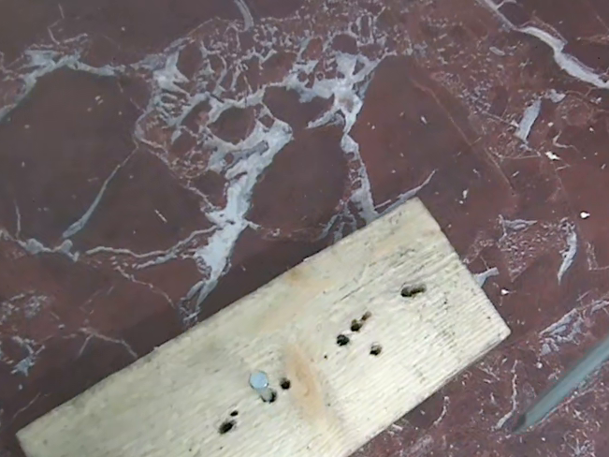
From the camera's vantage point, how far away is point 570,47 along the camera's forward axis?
1.374ft

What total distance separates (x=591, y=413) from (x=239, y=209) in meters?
0.214

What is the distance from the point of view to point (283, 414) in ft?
0.863

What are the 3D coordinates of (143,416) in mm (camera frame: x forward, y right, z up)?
(258, -64, -72)

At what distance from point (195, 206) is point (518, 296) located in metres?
0.181

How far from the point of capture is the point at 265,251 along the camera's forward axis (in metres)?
0.336

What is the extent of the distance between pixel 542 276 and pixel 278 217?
0.497 ft

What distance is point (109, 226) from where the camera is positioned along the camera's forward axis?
0.334 meters

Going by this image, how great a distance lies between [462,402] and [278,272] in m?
0.115

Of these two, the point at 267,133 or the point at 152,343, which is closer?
the point at 152,343

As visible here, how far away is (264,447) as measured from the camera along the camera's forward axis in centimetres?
25.7

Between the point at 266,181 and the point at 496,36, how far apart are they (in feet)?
0.603

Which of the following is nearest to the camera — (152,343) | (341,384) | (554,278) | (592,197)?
(341,384)

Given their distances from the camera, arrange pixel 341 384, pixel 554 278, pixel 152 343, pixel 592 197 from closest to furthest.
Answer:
pixel 341 384
pixel 152 343
pixel 554 278
pixel 592 197

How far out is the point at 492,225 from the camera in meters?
0.357

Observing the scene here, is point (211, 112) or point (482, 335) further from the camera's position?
point (211, 112)

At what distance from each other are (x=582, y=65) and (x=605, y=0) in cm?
6.2

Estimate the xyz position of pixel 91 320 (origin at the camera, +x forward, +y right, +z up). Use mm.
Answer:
(313, -100, -43)

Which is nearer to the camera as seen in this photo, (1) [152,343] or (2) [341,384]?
(2) [341,384]

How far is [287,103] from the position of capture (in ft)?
1.235

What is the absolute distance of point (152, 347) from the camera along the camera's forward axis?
310 millimetres

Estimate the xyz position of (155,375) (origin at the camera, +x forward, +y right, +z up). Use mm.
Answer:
(266, -60, -58)

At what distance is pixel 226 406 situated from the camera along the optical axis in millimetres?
263
